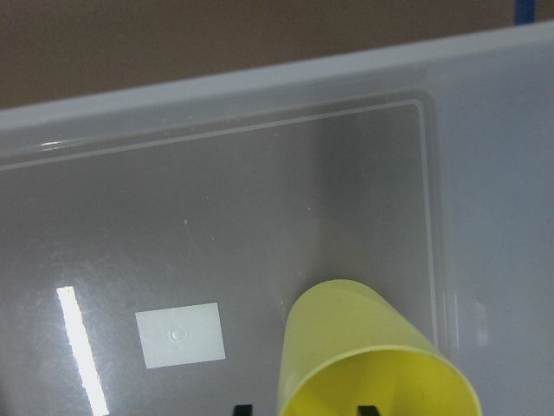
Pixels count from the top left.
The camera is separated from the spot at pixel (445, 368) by 164 millimeters.
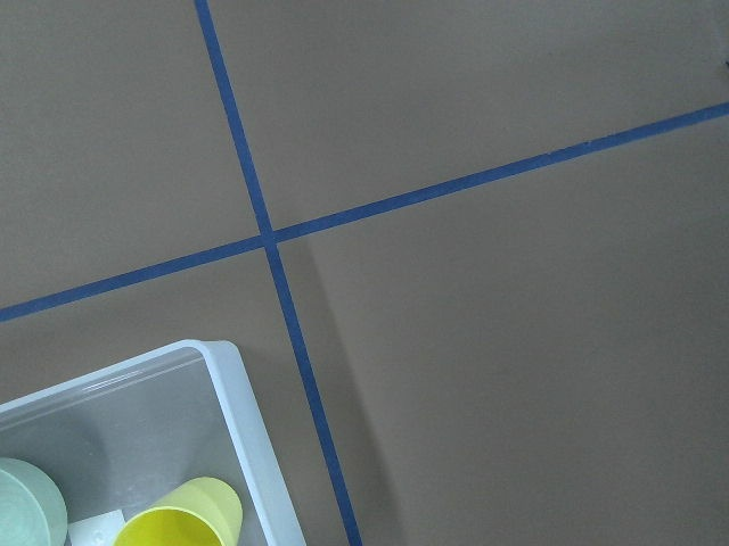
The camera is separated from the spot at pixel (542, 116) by 425 millimeters.
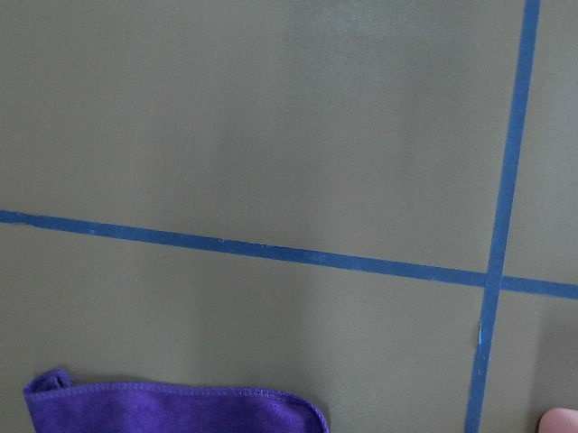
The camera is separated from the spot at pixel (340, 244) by 296 millimeters.
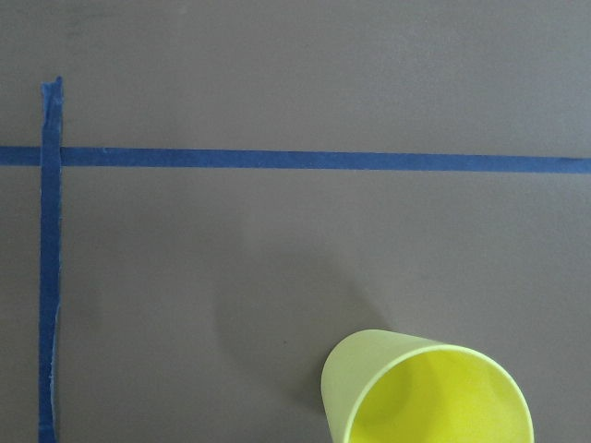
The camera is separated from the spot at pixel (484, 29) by 257 millimeters.
